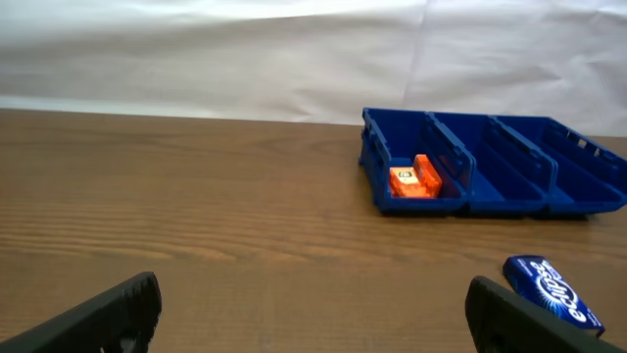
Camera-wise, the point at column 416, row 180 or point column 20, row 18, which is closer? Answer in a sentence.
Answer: In the depth comparison of the point at column 416, row 180 and point column 20, row 18, the closer one is the point at column 416, row 180.
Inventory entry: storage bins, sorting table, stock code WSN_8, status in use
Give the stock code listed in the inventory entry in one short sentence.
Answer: The stock code listed is WSN_8.
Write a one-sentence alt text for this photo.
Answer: A row of three joined blue bins, one holding small orange items, stands on a brown tabletop near a shiny blue packet, with dark gripper fingers at the bottom edge.
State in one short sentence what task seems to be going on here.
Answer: A gripper seems to be sorting small packaged items into bins.
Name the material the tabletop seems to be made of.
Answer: Wood or wood-look laminate
